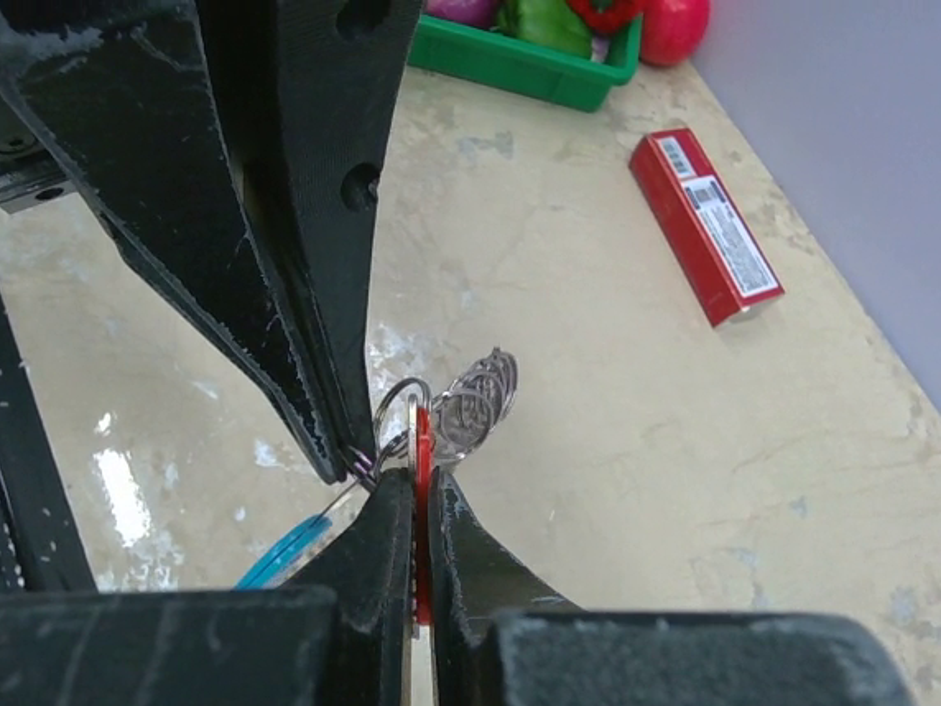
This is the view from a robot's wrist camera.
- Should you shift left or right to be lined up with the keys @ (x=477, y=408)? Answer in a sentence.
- Compared with the jaws, the keys @ (x=477, y=408) are off to the right.
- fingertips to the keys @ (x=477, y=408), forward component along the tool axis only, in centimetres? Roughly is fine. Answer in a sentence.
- Measured along the approach axis, the fingertips are short of the keys @ (x=477, y=408) by 3cm.
